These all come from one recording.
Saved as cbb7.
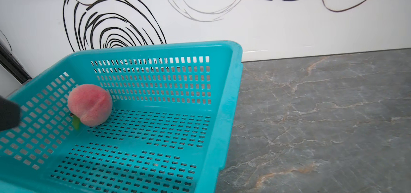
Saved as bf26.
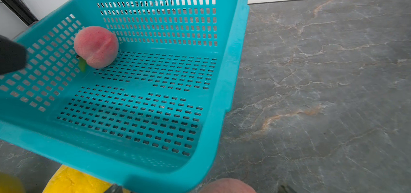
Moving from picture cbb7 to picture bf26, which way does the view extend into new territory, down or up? down
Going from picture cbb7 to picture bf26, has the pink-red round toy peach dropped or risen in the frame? risen
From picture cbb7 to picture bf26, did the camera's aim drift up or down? down
